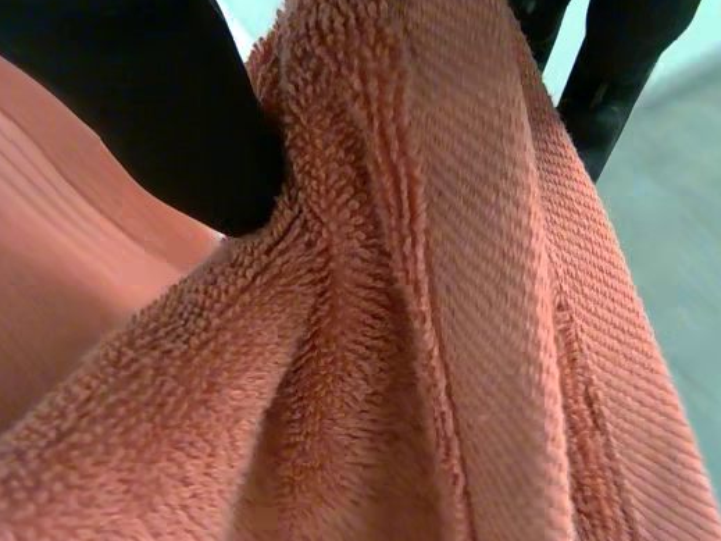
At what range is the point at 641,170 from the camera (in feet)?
2.370

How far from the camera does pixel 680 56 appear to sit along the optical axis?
75.8cm

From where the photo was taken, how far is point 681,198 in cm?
67.1

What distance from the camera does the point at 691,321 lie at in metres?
0.588

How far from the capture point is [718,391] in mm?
539

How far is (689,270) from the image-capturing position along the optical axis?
618 millimetres

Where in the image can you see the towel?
[409,277]

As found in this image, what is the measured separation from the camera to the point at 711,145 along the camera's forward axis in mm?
688
